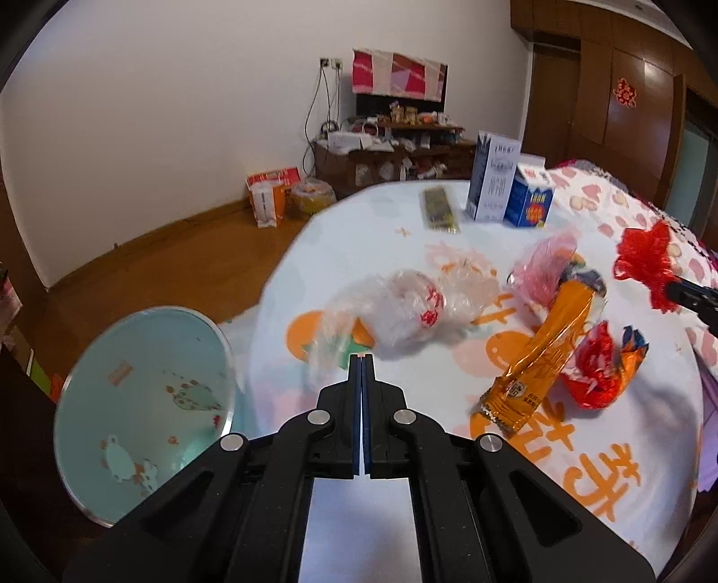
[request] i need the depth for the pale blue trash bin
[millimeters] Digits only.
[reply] 254
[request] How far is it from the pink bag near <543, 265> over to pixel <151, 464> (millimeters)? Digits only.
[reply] 511
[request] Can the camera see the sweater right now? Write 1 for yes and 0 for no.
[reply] 0
